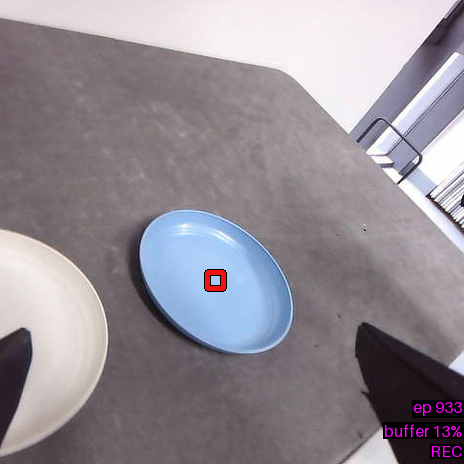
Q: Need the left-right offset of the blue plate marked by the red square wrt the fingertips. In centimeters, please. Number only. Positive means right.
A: +2.2
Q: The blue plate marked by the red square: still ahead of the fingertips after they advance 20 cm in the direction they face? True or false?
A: true
